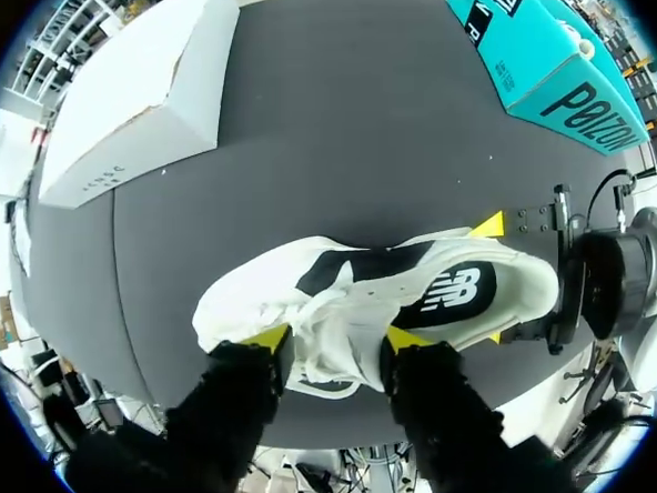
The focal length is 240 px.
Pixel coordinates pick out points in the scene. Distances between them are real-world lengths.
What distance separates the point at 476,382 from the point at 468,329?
150 mm

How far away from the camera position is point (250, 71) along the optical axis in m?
0.220

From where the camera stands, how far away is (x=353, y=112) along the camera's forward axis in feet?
0.708

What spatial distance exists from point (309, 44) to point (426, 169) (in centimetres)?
21.9

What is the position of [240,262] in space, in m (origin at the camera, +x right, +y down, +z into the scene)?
(-0.088, 0.016, 0.223)

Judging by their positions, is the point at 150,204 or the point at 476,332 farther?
the point at 150,204

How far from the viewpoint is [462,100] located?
209mm

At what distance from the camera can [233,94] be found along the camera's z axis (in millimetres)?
221

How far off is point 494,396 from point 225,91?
0.541 metres

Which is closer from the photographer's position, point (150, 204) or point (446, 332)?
point (446, 332)

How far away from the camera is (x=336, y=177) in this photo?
21.8 cm

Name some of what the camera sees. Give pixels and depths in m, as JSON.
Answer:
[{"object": "dark insole", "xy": [451, 299], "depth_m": 0.173}, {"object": "tongue", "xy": [334, 314], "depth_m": 0.125}]

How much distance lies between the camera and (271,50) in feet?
0.716

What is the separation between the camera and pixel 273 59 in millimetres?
218

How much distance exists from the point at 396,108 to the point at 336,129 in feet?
0.236

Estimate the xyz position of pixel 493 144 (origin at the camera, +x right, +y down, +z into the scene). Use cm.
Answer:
(19.7, -12.1, 20.9)

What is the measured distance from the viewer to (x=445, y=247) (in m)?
0.148

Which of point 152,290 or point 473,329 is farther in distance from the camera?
point 152,290
